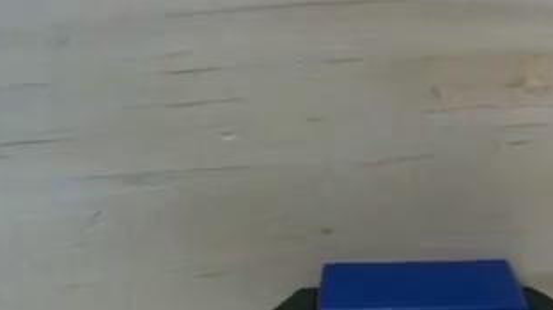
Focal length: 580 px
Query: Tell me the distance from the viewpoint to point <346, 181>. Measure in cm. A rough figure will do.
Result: 10 centimeters from the camera.
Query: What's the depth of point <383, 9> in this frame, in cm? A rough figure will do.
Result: It's about 9 centimeters away.
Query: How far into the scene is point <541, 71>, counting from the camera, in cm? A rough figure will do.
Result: I'd estimate 8 centimeters.
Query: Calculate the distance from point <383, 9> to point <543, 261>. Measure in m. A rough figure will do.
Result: That's roughly 0.05 meters.
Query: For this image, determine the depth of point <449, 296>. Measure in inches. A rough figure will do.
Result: About 3 inches from the camera.
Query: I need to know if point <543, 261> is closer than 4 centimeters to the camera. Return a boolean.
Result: False
